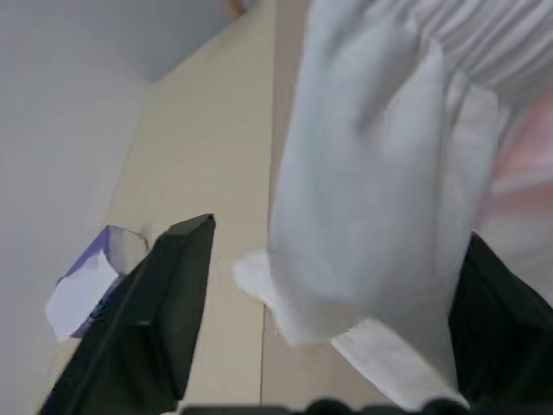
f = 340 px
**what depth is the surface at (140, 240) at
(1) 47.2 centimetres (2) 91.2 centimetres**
(1) 47.2 centimetres

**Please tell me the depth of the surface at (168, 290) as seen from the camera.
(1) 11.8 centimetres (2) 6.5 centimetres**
(2) 6.5 centimetres

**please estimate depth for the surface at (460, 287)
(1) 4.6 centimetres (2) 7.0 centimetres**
(2) 7.0 centimetres

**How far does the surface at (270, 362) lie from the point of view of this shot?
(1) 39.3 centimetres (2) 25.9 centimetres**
(2) 25.9 centimetres

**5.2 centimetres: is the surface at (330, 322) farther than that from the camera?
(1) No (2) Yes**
(2) Yes

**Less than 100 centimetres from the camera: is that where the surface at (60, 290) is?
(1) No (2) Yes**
(2) Yes

